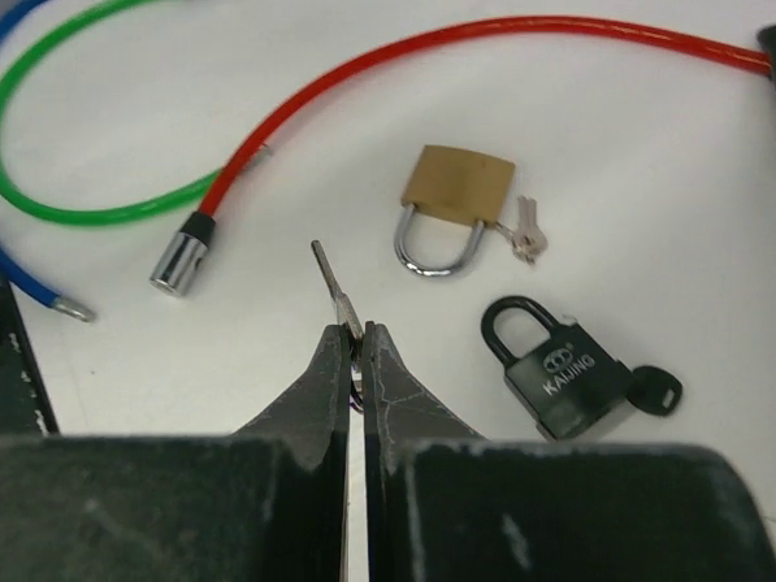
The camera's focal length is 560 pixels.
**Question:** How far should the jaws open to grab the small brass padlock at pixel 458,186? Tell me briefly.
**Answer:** Just about 61 millimetres.

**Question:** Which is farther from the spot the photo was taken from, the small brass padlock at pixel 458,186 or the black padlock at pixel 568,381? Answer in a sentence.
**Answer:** The more distant is the small brass padlock.

